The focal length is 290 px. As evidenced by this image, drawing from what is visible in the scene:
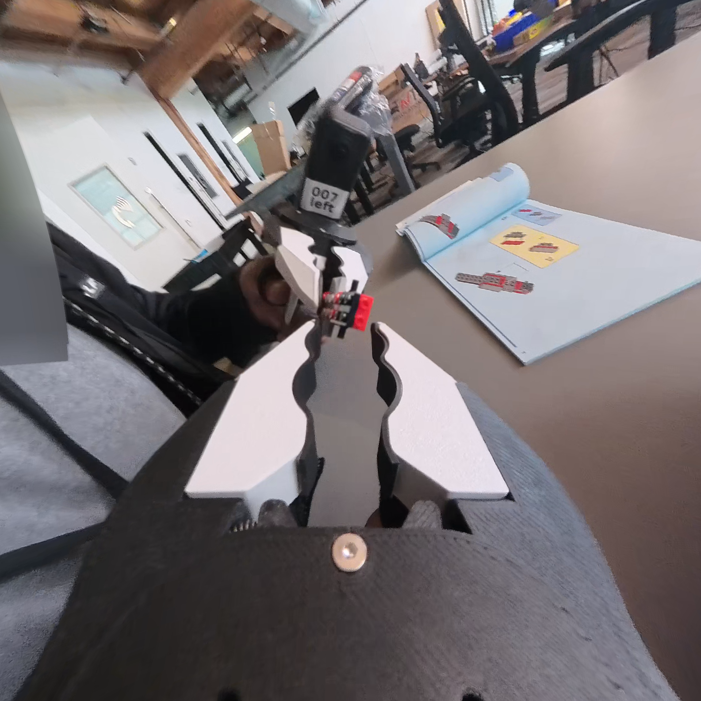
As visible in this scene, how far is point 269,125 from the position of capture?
2.244 m

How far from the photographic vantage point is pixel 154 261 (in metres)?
3.812

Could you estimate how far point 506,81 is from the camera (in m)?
3.765

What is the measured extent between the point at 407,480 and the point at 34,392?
242mm

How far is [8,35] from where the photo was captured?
2988 millimetres

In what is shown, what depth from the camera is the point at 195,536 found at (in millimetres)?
56

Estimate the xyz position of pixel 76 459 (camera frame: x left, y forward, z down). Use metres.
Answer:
(0.168, 0.180, 0.067)

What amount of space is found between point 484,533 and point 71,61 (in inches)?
243.01

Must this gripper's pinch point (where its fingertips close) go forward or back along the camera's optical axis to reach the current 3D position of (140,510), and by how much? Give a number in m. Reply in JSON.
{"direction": "back", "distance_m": 0.094}

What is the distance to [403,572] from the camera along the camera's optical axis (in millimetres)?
48

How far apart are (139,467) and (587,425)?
282mm

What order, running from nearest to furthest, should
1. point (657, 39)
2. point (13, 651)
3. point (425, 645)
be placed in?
point (425, 645) < point (13, 651) < point (657, 39)

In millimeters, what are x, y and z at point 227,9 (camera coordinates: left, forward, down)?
(1698, 4054, -4703)

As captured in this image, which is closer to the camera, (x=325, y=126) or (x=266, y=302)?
(x=325, y=126)

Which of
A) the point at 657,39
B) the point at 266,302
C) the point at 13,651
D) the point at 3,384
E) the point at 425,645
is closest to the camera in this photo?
the point at 425,645

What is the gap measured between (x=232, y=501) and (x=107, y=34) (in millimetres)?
5959

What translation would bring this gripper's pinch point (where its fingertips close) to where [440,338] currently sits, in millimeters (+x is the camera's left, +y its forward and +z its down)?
(-76, 91, 5)

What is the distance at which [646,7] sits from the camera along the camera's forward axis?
28.90 inches

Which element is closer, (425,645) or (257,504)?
(425,645)

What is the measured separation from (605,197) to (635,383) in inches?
8.01

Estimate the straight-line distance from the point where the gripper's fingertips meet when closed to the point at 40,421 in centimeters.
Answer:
19.6

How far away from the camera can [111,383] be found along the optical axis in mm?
226

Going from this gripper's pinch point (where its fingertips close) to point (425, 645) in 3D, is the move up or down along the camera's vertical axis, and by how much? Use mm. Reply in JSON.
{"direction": "down", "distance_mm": 56}

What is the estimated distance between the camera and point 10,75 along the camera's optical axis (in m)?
3.001

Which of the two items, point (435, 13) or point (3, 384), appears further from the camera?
point (435, 13)

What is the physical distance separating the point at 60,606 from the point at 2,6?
4358 millimetres

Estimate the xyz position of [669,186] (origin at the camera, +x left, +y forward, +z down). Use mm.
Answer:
(-246, 227, -126)
